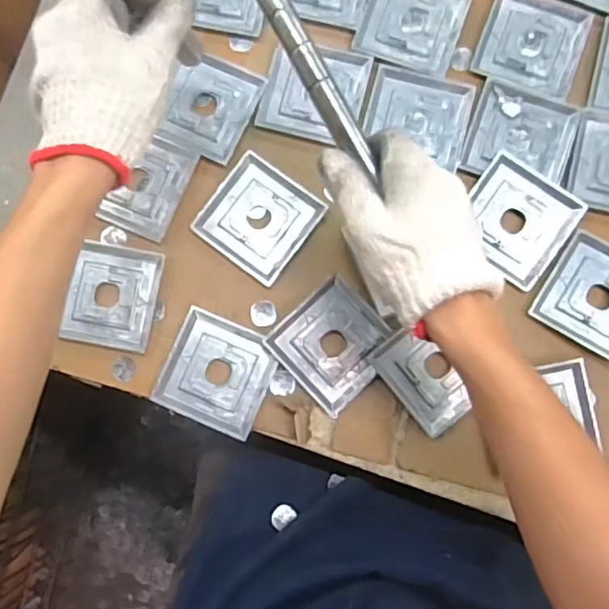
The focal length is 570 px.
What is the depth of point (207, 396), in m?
0.497
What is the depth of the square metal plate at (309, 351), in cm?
49.7
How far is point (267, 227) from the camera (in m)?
0.510
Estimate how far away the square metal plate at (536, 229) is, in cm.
50.5
